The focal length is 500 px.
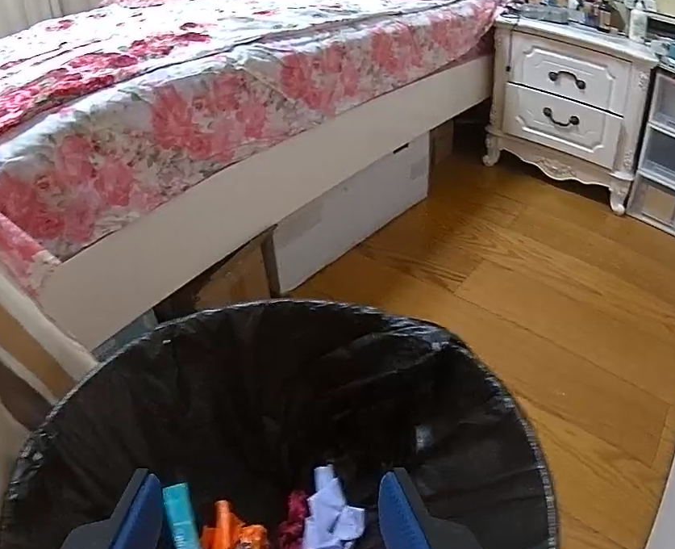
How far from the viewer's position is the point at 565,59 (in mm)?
1346

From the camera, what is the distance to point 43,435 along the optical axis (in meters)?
0.226

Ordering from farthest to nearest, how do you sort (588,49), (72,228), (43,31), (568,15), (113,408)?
(43,31)
(568,15)
(588,49)
(72,228)
(113,408)

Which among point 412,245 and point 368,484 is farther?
point 412,245

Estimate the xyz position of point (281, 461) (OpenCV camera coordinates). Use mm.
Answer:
(-39, 133, 337)

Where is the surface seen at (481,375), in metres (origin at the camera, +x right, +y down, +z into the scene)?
(0.076, 0.050, 0.248)

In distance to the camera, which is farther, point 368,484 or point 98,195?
point 98,195

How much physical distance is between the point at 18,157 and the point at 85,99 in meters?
0.132

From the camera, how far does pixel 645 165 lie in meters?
1.389

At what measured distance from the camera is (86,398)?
0.840ft

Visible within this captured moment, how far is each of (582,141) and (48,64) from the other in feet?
4.858

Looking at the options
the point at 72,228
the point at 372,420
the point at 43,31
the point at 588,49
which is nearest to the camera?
the point at 372,420

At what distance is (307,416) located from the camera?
32.9 cm

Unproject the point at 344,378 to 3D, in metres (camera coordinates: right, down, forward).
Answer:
(0.005, 0.064, 0.306)

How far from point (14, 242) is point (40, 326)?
0.288 m

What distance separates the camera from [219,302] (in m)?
0.982

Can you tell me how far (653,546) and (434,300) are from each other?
728 millimetres

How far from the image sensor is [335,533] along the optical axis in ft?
0.950

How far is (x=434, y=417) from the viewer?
27.0cm

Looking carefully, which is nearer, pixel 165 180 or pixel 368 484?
pixel 368 484

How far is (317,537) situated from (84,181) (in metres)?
0.555

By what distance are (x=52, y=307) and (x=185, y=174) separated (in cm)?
29.2

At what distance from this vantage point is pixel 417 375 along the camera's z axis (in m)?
0.273
